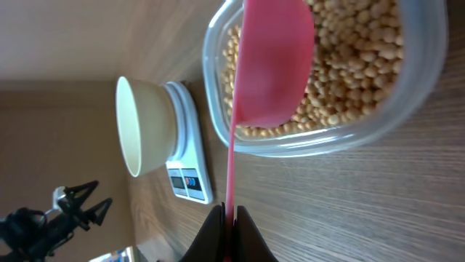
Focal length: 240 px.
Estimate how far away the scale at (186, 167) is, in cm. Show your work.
Physical size ≈ 21.5 cm
Edge pixels: (170, 81), (193, 201)
Apparent size = sqrt((193 - 170)^2 + (201 - 81)^2) = 122 px
Depth = focal length * physical size / apparent size = 240 * 21.5 / 122 = 42.3 cm
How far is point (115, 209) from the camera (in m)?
1.081
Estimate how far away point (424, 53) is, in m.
0.089
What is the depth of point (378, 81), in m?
0.123
